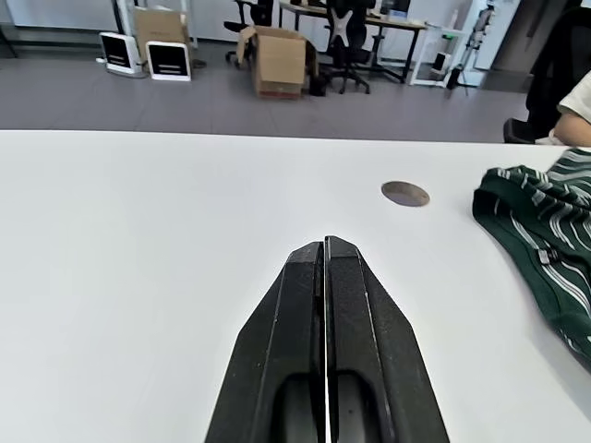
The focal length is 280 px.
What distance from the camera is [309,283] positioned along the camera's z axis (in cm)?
6.9

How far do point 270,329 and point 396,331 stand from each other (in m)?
0.027

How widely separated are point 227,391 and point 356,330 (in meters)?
0.028

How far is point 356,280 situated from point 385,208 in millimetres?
234

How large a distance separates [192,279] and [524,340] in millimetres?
232

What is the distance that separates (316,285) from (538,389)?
0.188 metres

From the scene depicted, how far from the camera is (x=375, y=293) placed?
2.62 inches

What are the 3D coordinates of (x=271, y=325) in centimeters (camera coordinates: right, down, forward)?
(-0.7, 1.9, 6.0)

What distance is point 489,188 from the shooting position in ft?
0.945

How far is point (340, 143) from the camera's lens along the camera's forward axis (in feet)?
1.257

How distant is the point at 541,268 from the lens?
0.775 feet

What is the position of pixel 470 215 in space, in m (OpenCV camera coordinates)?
(0.179, -0.024, 0.301)

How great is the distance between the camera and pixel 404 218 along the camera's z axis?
0.919ft

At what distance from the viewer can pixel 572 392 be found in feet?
0.549

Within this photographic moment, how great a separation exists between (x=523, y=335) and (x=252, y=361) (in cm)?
22.0

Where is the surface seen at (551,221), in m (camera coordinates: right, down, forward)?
(0.243, -0.017, 0.274)

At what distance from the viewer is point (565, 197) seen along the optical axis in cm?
26.9

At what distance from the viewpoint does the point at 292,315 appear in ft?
0.201
